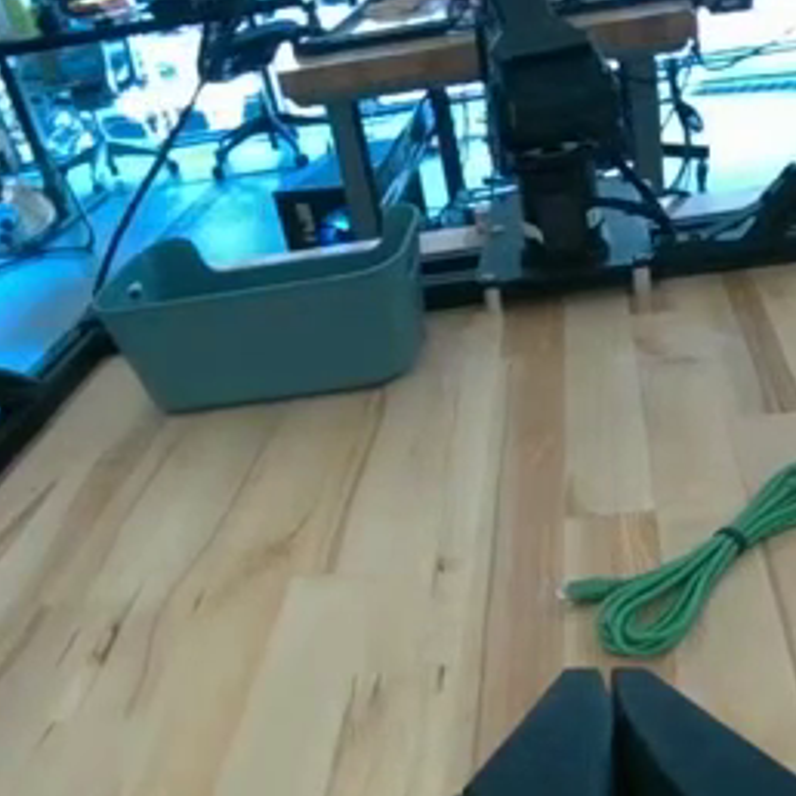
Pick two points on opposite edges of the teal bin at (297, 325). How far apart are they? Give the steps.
True span ≈ 20.2 cm
Opposite edges: (113, 336), (421, 291)
Apparent span = √((421 − 113)² + (336 − 291)²) = 311 px
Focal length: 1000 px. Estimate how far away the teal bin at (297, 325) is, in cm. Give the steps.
Distance from the camera = focal length × true span / apparent span = 1000 × 20.2 / 311 = 65.0 cm
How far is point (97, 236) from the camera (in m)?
4.46
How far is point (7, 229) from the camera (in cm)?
435.8
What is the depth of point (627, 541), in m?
0.47
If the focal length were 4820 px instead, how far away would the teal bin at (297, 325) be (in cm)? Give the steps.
Distance from the camera = focal length × true span / apparent span = 4820 × 20.2 / 311 = 313.1 cm
